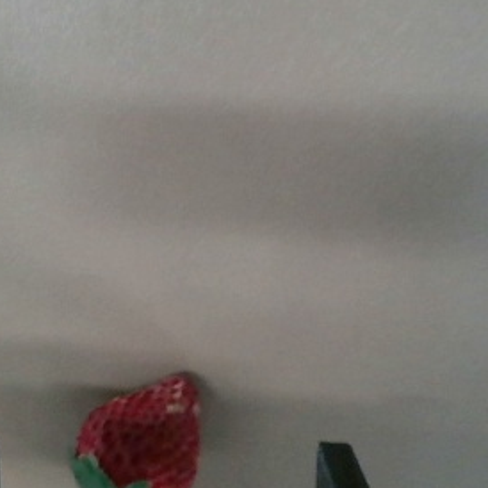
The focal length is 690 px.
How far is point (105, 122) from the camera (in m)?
0.171
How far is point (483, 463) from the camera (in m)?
0.191
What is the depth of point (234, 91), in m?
0.169
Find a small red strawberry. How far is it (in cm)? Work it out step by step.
Location: (138, 444)
Edge pixels: (75, 448), (198, 448)
Apparent size = 198 - 75 = 123 px
Real size ≈ 3.1 cm
Distance from the camera = focal length * real size / apparent size = 690 * 3.1 / 123 = 17.4 cm
